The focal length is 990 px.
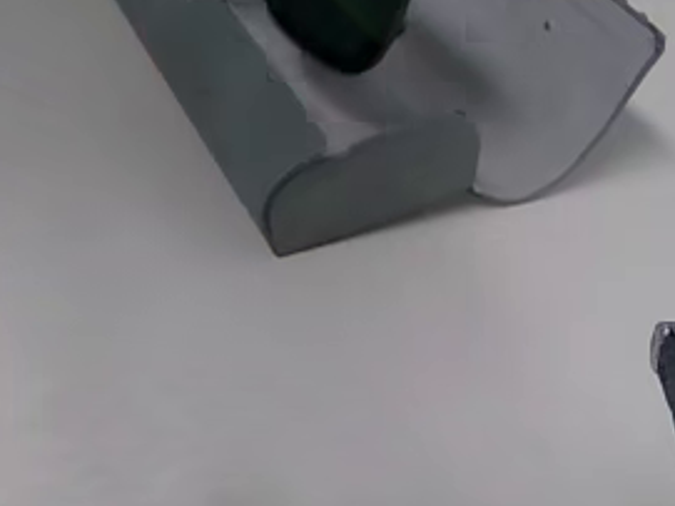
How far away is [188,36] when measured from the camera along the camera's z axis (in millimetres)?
262

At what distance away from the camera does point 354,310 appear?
23.0 cm

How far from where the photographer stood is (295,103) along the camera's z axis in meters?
0.23

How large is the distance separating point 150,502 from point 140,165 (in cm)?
10.4

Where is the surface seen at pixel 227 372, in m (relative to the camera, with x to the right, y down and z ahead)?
(-0.024, 0.026, 0.209)

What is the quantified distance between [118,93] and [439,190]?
95mm

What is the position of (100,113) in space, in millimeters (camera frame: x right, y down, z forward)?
(-65, -39, 270)

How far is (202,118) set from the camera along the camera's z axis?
10.23 inches

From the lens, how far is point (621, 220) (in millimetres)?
268

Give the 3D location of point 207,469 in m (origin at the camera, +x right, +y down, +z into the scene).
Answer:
(-0.025, 0.042, 0.189)

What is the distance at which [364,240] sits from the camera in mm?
248

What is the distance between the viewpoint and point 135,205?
0.799ft

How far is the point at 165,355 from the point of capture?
0.686 feet

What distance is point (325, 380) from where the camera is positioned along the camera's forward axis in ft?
0.69

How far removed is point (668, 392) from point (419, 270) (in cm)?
14.0
